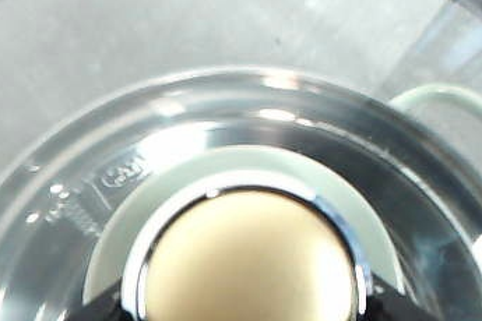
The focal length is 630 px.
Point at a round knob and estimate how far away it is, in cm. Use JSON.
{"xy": [252, 296], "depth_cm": 10.8}
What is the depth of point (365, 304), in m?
0.11
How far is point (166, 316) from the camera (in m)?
0.11
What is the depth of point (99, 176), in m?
0.18
